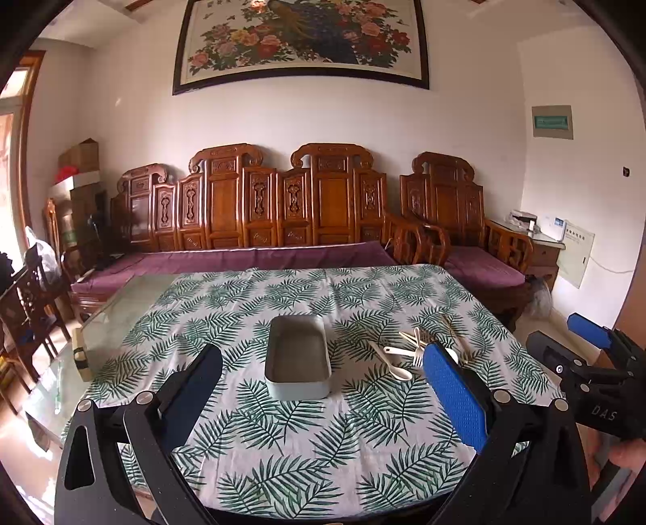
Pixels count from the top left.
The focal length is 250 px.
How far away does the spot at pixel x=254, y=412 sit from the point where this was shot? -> about 38.8 cm
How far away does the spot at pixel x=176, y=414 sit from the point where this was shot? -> about 6.9 cm
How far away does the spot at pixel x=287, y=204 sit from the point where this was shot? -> about 150.7 cm
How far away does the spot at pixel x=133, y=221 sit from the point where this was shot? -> about 144.9 cm
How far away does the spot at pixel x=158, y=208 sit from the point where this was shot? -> about 144.6 cm
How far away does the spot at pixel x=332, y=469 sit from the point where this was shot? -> about 29.3 cm
